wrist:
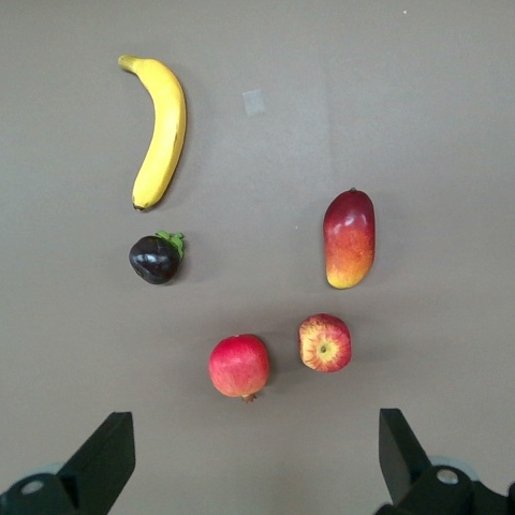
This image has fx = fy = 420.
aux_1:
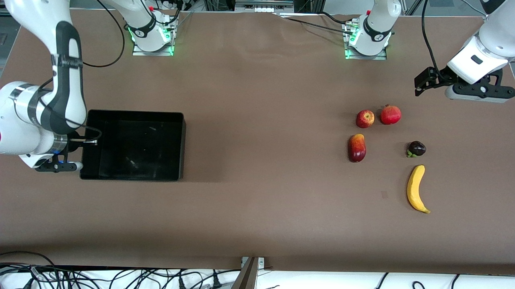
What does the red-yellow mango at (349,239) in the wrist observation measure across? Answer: 61 millimetres
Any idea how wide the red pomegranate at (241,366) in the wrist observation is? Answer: 76 millimetres
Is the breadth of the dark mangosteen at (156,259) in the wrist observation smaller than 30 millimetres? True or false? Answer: false
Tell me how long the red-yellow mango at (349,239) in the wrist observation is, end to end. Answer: 119 millimetres
